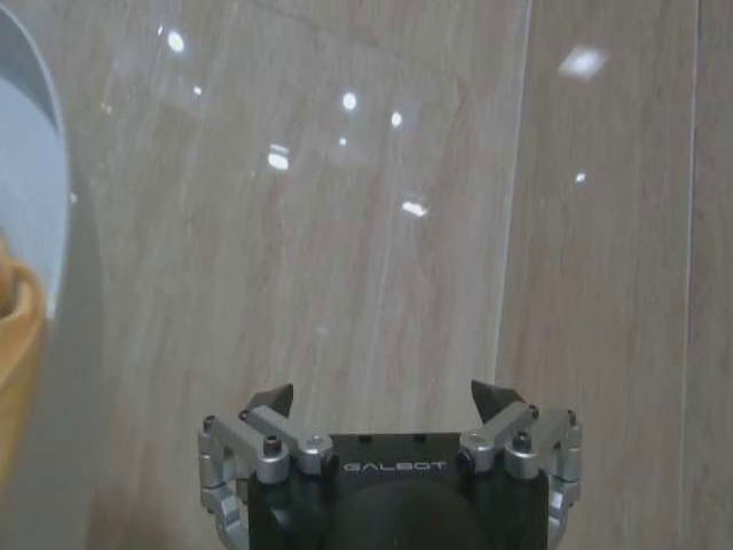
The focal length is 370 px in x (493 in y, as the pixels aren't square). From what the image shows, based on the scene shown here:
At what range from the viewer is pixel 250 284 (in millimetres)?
527

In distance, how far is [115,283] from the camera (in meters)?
0.500

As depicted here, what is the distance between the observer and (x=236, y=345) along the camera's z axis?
1.690 ft

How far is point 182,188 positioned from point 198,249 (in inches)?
2.76

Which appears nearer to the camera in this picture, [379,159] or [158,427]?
[158,427]

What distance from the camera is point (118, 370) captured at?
0.491 metres

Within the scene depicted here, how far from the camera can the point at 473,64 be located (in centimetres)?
61.2

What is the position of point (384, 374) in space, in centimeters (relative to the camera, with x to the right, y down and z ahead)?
(2.0, 9.8, 52.7)

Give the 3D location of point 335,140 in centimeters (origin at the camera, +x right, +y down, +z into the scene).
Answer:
(-5.3, -16.2, 56.6)

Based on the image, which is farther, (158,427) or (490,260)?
(490,260)

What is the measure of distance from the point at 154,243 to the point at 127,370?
0.133 meters

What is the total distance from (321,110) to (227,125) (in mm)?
140

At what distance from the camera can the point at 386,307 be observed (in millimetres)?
548

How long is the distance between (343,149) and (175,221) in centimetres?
25.3

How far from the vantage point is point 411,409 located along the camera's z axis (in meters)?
0.523

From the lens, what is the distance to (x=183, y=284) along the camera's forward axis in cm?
51.4

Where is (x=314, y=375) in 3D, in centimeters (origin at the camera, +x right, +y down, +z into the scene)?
(-7.7, 9.7, 51.5)

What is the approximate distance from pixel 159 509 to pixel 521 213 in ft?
1.945

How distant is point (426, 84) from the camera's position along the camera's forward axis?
1.958 ft

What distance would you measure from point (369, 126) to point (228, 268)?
0.871 feet
